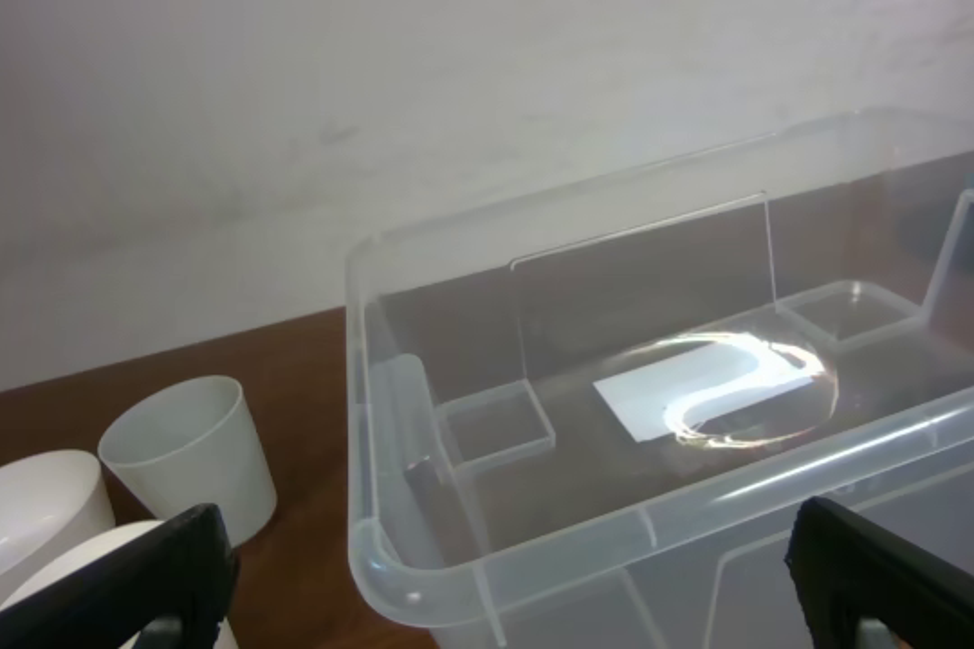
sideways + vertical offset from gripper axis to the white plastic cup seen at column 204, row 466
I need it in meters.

left by 0.163 meters, then down by 0.127 meters

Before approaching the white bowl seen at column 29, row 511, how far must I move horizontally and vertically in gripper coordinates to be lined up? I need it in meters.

left by 0.312 meters, then down by 0.197 meters

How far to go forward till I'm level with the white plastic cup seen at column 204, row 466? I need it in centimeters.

16.9 centimeters

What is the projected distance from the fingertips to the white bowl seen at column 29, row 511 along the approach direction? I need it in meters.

0.209 meters

